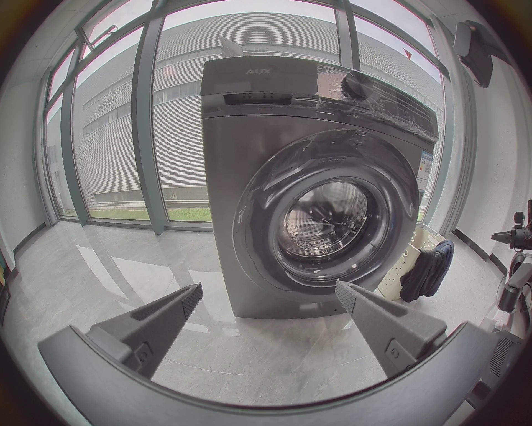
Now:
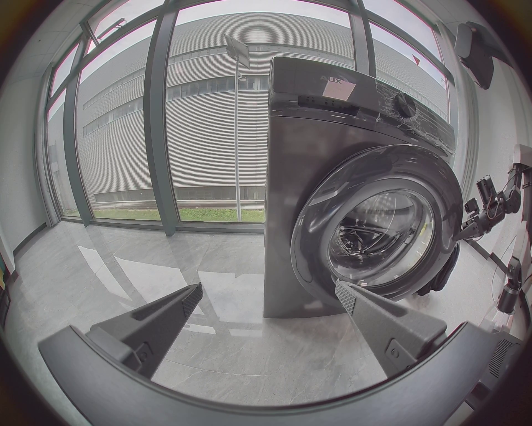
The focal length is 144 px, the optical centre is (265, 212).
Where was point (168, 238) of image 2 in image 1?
[157, 237]
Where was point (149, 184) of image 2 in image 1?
[140, 185]
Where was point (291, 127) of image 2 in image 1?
[223, 125]
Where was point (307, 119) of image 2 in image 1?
[237, 115]
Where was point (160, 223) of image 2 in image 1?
[149, 222]
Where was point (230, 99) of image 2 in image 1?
hidden
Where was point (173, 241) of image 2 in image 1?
[161, 240]
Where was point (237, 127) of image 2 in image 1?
hidden
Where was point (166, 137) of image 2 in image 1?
[154, 139]
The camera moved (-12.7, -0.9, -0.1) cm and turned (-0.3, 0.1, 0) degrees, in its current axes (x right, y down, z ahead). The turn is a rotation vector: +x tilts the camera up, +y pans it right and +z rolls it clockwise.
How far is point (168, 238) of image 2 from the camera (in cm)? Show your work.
Match in image 1: (157, 237)
Lens distortion: too large to triangulate
Estimated depth ≈ 104.3 cm
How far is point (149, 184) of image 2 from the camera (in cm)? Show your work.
Match in image 1: (140, 185)
Lens distortion: too large to triangulate
Estimated depth ≈ 101.5 cm
